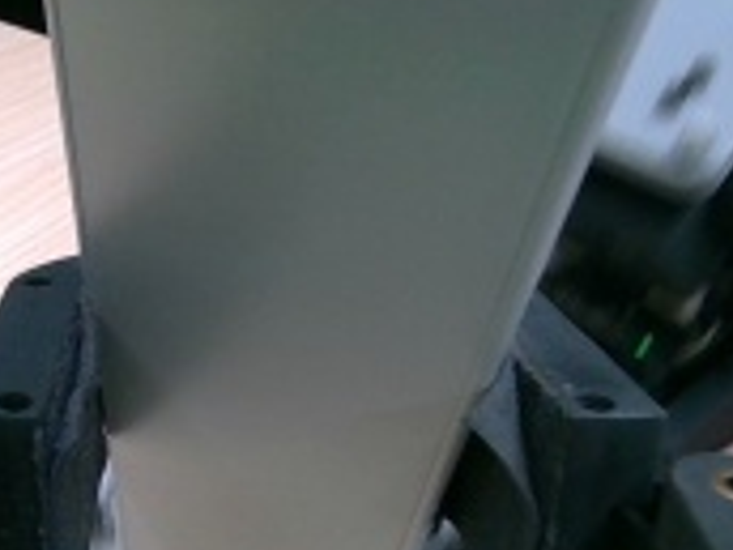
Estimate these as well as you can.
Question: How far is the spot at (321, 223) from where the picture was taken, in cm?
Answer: 7.1 cm

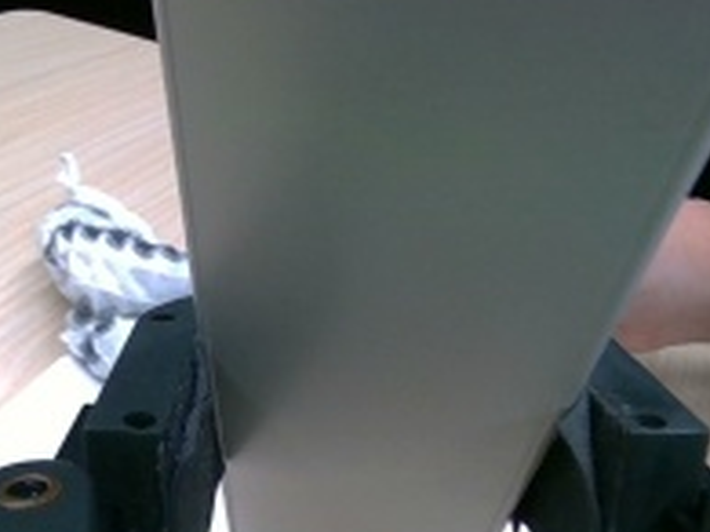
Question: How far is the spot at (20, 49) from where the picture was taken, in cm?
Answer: 58.7 cm

